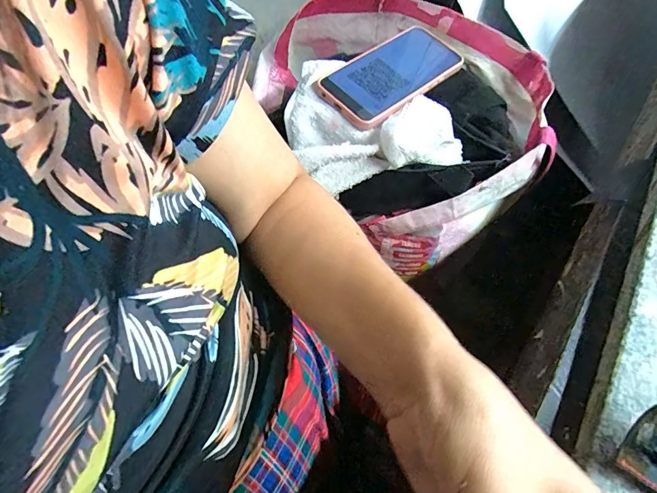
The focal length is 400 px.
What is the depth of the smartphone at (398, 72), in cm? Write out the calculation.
Opposite edges: (337, 110), (444, 43)
Real size across the line of sight ≈ 13.8 cm
Size in the image = √((444 - 337)² + (110 - 43)²) = 126 px
Depth = focal length · real size / size in the image = 400 · 13.8 / 126 = 43.8 cm
